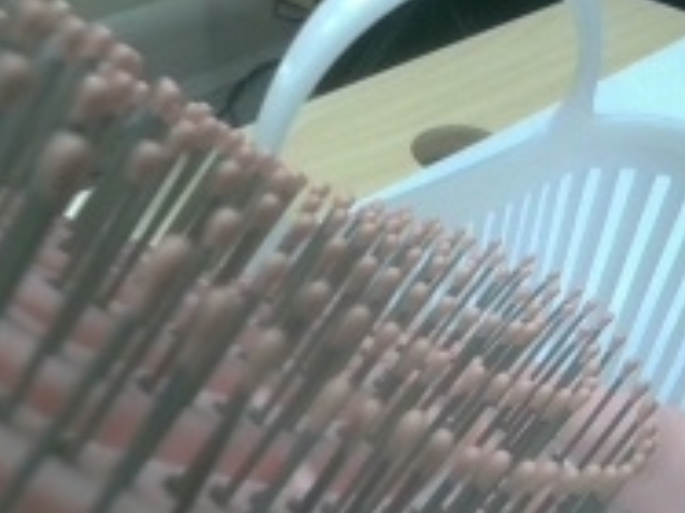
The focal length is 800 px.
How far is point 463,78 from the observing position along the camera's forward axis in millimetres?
451

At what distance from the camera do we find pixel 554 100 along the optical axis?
0.432 meters

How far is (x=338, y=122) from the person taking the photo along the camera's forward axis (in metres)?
0.411

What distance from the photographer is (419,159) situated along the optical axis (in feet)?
1.261

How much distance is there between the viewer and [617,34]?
0.492m

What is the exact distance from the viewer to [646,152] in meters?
0.186

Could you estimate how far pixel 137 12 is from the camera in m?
1.452
